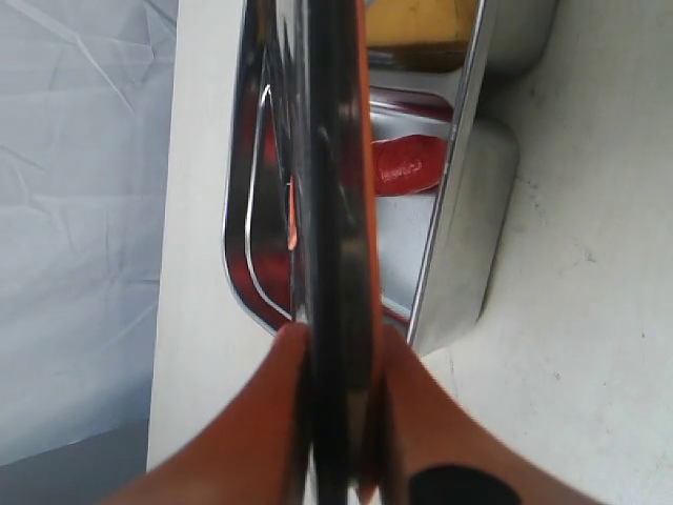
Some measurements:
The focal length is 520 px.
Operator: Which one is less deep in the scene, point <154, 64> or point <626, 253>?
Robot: point <626, 253>
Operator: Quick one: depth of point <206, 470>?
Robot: 65 mm
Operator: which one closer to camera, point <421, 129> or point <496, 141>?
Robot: point <496, 141>
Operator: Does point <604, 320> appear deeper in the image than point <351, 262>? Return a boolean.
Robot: true
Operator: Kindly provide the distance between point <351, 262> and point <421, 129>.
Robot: 187 mm
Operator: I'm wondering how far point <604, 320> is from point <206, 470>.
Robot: 173 mm
